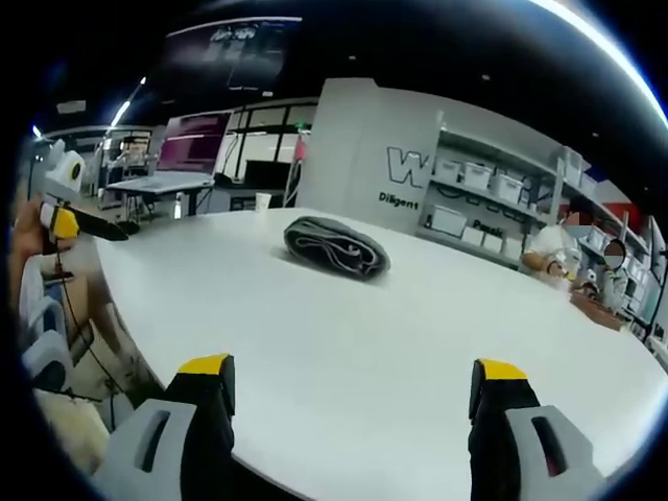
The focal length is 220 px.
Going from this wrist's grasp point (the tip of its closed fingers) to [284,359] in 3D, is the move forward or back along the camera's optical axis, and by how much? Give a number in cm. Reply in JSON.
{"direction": "forward", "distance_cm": 6.9}

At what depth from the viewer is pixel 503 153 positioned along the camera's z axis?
174.0cm

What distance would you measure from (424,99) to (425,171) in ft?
3.547

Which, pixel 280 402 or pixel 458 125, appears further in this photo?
pixel 458 125

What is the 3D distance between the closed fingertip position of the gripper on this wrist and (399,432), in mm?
92

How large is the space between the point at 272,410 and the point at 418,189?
9.354 feet

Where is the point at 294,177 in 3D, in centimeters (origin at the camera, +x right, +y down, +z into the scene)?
(-68.9, -110.6, 278.0)

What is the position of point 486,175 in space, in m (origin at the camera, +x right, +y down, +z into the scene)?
(1.389, -0.830, 1.742)

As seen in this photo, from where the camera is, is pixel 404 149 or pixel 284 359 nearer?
pixel 284 359

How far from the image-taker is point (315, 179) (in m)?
2.841

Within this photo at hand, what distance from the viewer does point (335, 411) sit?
150 millimetres

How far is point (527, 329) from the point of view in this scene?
340mm

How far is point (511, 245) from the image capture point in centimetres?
202.1

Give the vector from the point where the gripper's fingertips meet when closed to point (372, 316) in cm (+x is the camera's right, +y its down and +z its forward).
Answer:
(2.6, 2.7, 18.3)

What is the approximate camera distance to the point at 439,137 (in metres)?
2.068

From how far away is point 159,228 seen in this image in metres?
0.463

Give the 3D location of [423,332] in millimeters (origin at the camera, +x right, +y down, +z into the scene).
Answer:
(111, 104, 293)

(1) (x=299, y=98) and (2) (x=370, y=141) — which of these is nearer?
(2) (x=370, y=141)

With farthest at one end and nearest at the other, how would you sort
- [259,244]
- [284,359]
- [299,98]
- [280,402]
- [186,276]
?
[299,98] → [259,244] → [186,276] → [284,359] → [280,402]

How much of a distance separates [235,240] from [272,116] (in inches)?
167.84

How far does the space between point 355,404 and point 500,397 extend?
133 millimetres

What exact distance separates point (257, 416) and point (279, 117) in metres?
4.583

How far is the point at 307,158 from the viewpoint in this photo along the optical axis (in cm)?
277.8

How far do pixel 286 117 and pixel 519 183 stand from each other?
390.8cm

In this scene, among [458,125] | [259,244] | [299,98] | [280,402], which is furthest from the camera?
[299,98]

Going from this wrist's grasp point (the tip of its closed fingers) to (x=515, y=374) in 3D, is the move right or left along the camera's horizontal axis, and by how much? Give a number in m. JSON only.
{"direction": "right", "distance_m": 0.072}

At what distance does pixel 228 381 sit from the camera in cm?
7.9
